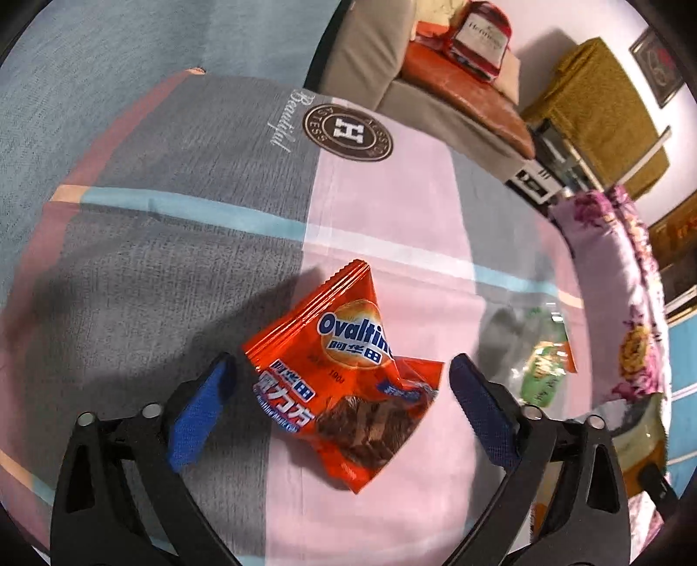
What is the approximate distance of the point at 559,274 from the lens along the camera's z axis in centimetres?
25.7

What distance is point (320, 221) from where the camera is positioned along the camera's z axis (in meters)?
0.162

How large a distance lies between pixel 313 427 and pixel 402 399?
3.8 cm

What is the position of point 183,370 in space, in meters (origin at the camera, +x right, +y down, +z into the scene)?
(-0.075, 0.041, 0.106)

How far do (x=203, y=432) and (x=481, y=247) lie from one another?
0.233 m

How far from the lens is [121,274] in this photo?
108 mm

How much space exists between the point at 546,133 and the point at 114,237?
2058 mm

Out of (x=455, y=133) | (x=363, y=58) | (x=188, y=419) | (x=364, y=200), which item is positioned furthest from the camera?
(x=455, y=133)

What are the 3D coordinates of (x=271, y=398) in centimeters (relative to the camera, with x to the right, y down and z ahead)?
(-2.6, 4.3, 9.1)

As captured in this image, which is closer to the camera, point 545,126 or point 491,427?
point 491,427

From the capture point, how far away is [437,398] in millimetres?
145

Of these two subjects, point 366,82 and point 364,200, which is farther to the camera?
point 366,82

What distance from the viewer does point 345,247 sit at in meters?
0.161

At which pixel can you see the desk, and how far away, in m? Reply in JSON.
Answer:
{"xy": [183, 279], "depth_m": 0.121}

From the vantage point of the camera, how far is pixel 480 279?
193 millimetres

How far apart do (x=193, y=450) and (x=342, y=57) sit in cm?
99.6

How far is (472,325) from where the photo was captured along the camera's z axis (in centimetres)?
17.4

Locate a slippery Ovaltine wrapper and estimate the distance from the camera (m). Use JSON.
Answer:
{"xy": [349, 383], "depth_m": 0.099}

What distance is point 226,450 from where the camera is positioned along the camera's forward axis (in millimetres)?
99
